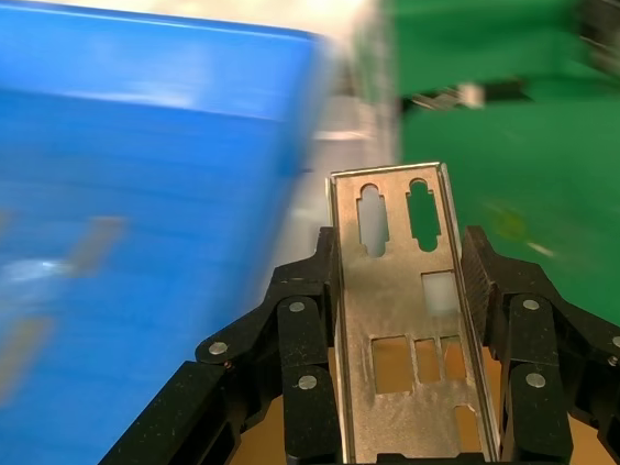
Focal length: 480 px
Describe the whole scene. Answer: A black two-fingered gripper is holding a thin metal piece with several cutouts in it. Behind it, out of focus, are a large blue container on the left and a green area on the right. A patch of orange-brown shows beneath the gripper.
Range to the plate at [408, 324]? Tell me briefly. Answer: Looking through the camera, the plate at [408, 324] is about 14.8 centimetres away.
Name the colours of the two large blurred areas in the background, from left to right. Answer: Blue, then green
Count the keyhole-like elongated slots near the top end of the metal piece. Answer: Two
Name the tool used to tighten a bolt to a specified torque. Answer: A torque wrench
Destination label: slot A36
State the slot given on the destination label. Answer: The destination label gives slot A36.
